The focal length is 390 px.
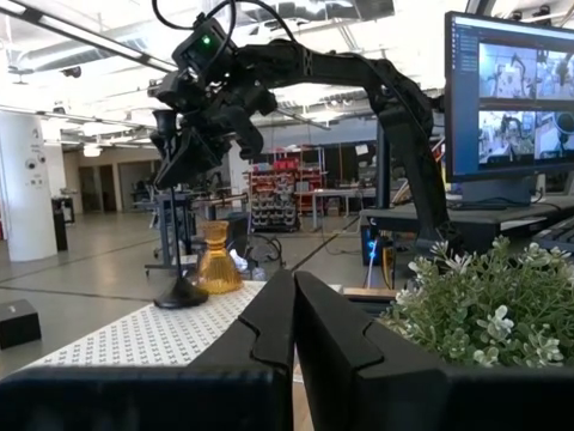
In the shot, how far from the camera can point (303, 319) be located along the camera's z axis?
88mm

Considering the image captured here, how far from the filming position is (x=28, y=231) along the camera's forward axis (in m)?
4.177

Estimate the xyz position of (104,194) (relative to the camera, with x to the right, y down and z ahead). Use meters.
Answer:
(-2.590, -0.298, 5.305)

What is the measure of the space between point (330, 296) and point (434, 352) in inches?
9.02

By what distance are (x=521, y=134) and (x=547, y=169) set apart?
0.144 metres

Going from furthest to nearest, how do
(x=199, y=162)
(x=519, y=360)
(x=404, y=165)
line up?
(x=404, y=165)
(x=199, y=162)
(x=519, y=360)

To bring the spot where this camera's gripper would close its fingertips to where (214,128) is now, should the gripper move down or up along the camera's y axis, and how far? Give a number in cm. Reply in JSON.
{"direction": "up", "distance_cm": 12.4}

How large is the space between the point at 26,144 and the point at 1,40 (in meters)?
1.102

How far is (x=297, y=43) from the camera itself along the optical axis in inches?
21.36

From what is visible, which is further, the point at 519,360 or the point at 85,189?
the point at 85,189

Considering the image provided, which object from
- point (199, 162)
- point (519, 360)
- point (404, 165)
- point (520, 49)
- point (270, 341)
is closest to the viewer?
point (270, 341)

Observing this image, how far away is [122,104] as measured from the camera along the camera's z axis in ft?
16.343

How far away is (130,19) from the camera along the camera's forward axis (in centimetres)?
380.5

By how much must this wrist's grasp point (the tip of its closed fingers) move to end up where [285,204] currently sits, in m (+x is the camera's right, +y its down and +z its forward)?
(-0.035, -0.155, 4.516)

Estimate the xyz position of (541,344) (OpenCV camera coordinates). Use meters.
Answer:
(0.161, 0.082, 0.256)

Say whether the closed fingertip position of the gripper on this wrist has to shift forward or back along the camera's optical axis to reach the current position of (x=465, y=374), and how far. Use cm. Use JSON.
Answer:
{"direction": "back", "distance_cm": 7.3}

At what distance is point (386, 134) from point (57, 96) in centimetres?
538.1

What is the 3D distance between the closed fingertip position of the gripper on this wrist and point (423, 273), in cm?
23.3

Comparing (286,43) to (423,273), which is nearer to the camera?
(423,273)

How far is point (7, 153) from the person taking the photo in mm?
3997

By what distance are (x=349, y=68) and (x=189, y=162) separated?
313 mm

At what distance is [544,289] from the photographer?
0.291m

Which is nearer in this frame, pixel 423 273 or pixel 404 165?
pixel 423 273

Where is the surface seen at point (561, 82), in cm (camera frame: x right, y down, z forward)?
(73.4, -35.9, 109.2)

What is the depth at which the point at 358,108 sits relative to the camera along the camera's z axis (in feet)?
16.643

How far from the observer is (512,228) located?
0.877 meters

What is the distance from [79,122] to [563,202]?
528.3cm
